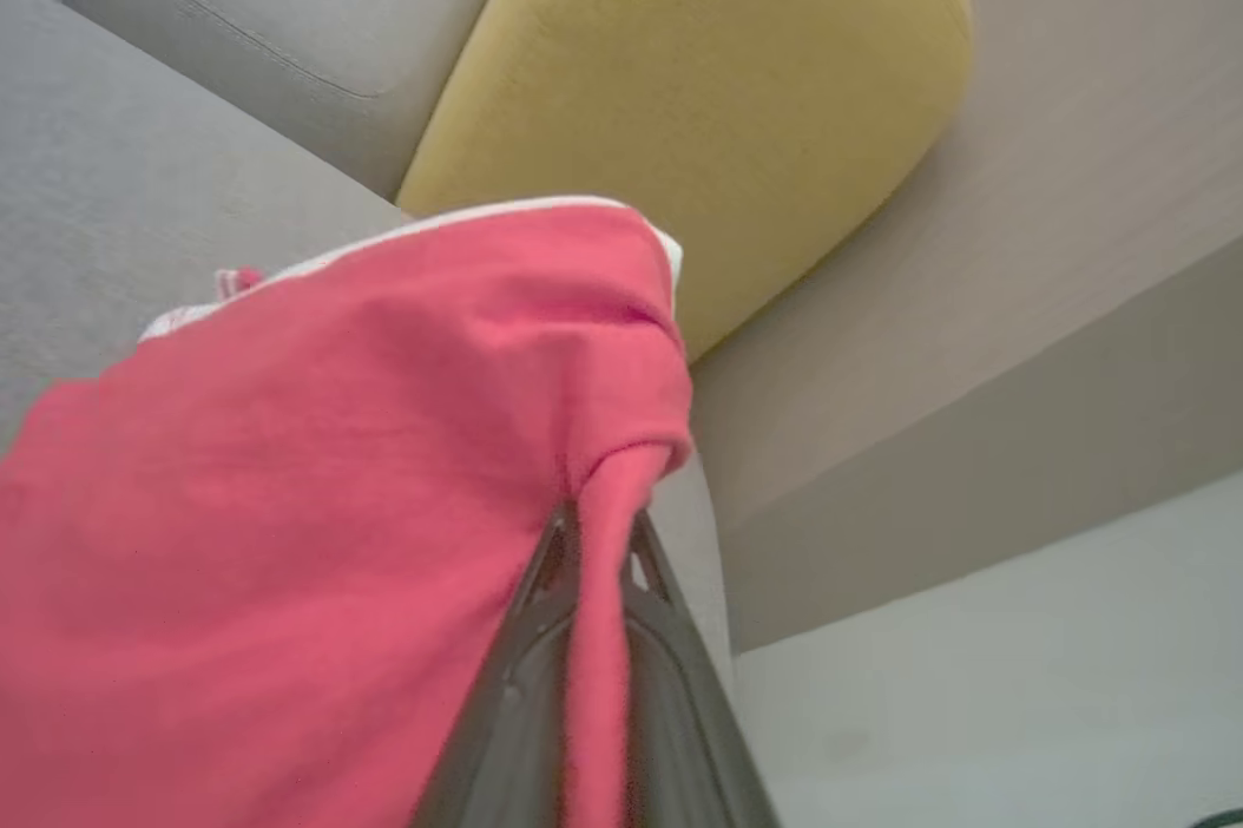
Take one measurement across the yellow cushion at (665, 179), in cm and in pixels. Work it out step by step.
True span ≈ 39.2 cm
Edge pixels: (405, 179), (901, 179)
Span in the image = 901 − 405 = 496 px
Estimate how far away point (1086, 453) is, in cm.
39.1
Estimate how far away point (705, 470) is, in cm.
53.0
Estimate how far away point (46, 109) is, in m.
0.244
